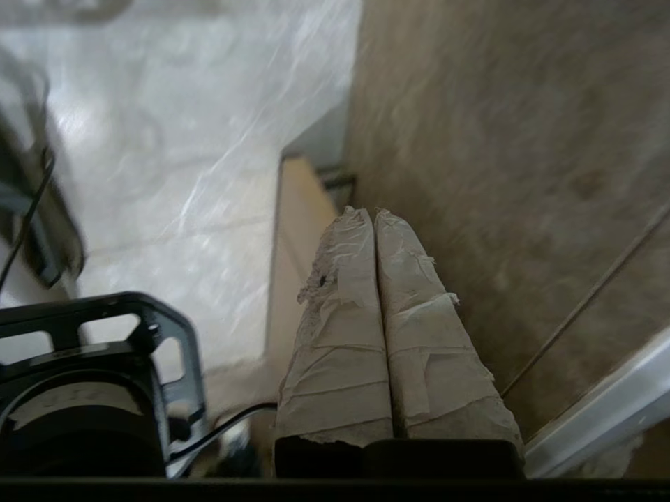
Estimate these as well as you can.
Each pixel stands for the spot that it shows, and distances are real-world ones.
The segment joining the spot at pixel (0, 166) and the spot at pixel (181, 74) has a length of 28 cm.
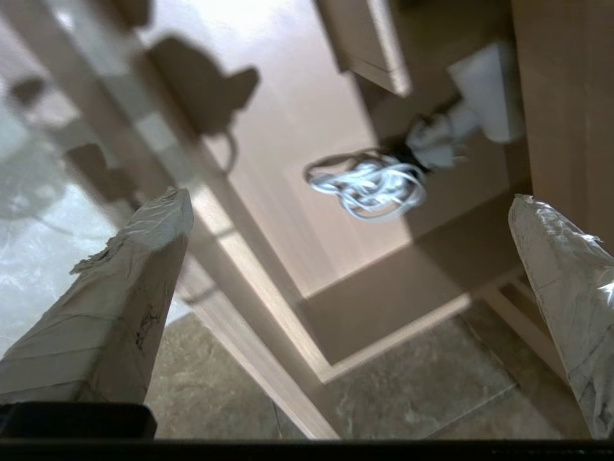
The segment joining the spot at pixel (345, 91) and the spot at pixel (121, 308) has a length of 39 cm.
